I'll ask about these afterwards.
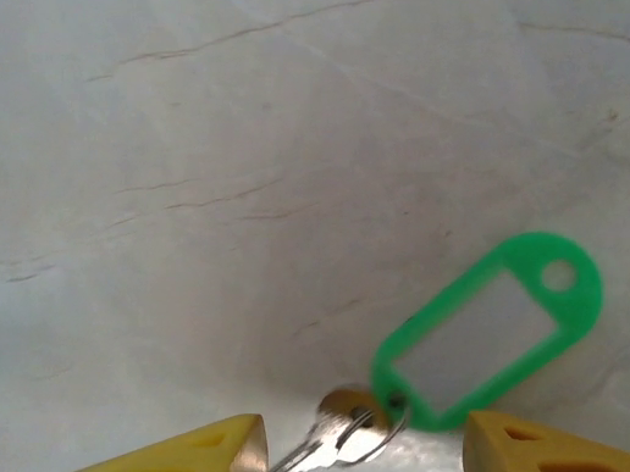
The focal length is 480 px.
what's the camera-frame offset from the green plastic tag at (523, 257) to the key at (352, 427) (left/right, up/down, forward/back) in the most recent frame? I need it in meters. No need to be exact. left by 0.03, down by 0.04, forward by 0.02
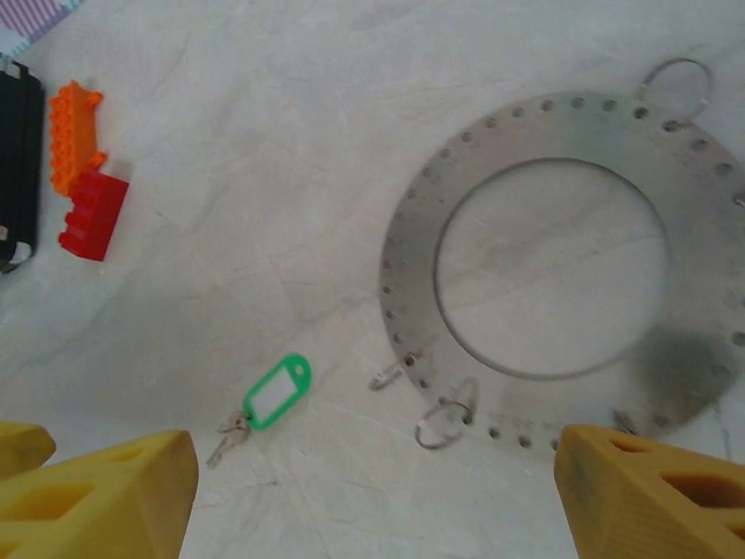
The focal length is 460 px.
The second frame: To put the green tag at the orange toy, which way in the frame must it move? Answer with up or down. up
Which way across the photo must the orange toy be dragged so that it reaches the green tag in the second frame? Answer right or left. right
